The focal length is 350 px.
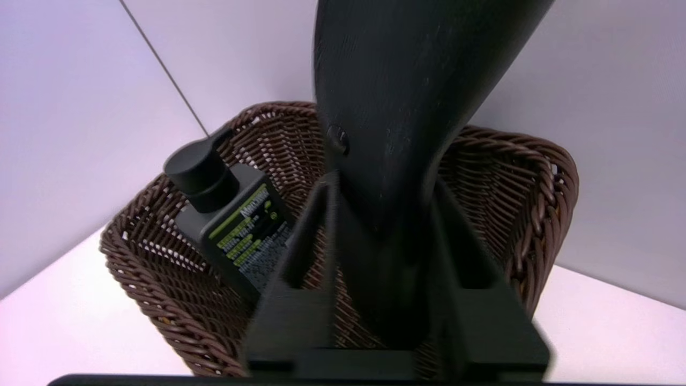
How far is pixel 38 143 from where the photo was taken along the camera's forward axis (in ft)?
1.275

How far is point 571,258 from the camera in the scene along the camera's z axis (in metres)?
0.268

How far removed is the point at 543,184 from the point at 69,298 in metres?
0.486

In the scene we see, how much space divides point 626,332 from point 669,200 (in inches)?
3.71

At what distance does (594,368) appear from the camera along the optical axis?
216mm

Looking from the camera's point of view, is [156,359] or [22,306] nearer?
[156,359]

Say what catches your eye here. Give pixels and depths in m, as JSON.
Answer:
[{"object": "brown basket", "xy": [536, 177], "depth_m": 0.217}]

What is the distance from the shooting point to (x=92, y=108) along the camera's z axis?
0.415 meters

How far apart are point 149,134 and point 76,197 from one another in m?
0.116

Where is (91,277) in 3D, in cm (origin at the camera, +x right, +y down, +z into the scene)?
(-30.6, 9.6, 41.7)

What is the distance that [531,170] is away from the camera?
0.221m

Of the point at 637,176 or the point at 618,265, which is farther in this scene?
the point at 618,265

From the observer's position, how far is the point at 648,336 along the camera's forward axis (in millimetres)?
225

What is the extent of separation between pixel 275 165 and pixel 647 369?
1.150ft

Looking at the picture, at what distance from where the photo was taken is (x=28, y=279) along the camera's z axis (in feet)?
1.375

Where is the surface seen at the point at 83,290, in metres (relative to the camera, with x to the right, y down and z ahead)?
(-0.303, 0.108, 0.400)

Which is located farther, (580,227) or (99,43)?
(99,43)

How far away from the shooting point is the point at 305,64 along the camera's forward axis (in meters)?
0.311
